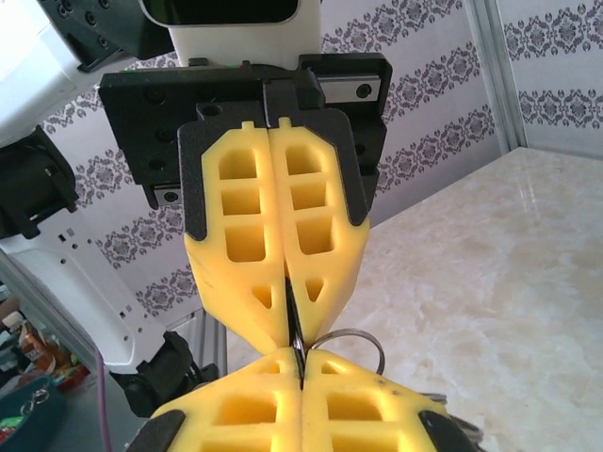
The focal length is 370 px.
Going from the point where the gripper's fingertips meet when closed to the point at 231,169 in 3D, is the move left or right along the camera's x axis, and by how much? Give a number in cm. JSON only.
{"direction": "left", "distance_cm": 2.1}

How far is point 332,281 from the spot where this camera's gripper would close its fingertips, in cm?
2.3

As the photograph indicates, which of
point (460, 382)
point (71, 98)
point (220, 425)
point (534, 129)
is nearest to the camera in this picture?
point (220, 425)

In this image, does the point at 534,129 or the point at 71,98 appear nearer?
the point at 71,98

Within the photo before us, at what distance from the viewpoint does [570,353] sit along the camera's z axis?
14.40 inches

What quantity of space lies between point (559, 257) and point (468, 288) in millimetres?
118

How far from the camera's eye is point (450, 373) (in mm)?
408

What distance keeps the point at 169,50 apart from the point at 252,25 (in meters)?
0.11

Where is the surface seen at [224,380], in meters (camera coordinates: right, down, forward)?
(-0.016, 0.031, 0.075)

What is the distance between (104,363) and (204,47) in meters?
0.42

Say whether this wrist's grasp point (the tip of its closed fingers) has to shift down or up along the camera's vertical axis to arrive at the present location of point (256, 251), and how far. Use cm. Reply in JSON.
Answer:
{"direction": "up", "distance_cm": 2.9}

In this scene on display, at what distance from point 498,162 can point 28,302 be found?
3.062ft

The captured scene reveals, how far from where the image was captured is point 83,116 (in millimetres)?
642

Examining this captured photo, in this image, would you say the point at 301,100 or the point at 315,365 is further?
the point at 301,100

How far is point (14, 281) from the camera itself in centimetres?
61.9

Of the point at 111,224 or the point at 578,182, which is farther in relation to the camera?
the point at 111,224

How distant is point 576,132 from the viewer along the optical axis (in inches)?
26.36

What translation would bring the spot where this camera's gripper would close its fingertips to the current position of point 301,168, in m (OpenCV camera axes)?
(-0.001, -0.054, 0.022)

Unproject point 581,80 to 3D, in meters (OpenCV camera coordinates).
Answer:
(0.467, -0.250, 0.612)

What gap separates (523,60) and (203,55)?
78.2 cm

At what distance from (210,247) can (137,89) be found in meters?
0.06

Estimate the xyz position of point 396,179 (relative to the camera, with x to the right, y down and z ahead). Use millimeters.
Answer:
(205, -110, 805)

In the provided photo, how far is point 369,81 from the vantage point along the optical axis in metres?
0.14

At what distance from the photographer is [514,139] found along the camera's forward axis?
805 millimetres

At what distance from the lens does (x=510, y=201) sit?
0.63 metres

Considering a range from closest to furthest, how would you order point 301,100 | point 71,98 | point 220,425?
point 220,425 < point 301,100 < point 71,98

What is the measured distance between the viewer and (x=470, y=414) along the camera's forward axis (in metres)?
0.36
